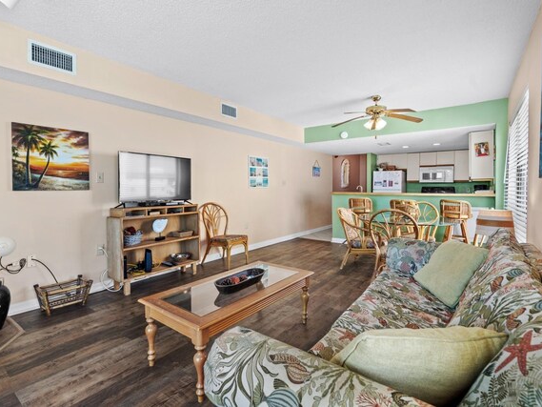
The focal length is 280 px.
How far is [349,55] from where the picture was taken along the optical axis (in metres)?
2.90

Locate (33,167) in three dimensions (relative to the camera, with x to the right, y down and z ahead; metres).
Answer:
(-2.37, -0.36, 2.77)

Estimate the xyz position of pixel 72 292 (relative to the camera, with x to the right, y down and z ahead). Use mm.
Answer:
(-2028, 907, 2841)

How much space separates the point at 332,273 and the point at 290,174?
10.2 ft

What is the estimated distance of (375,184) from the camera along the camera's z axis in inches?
310

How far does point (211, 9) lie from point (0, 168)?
241 cm

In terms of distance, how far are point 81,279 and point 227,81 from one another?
112 inches

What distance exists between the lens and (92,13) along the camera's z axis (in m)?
2.21

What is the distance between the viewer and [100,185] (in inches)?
130

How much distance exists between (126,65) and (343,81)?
2.58 metres

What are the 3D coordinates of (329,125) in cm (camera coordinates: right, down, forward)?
(123, -165, 591)

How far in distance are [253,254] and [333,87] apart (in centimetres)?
304

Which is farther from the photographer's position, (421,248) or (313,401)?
(421,248)

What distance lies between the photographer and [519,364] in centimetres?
59

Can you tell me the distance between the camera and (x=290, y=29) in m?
2.43

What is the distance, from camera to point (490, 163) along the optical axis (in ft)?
16.0

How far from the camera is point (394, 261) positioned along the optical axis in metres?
2.45

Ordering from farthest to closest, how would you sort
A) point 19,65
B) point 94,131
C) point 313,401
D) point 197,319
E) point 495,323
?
point 94,131
point 19,65
point 197,319
point 495,323
point 313,401

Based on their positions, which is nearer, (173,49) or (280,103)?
(173,49)

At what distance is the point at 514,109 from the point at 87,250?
531 cm

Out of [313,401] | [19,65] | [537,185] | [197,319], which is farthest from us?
[19,65]

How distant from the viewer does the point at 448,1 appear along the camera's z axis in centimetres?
209

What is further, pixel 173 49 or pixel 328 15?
pixel 173 49
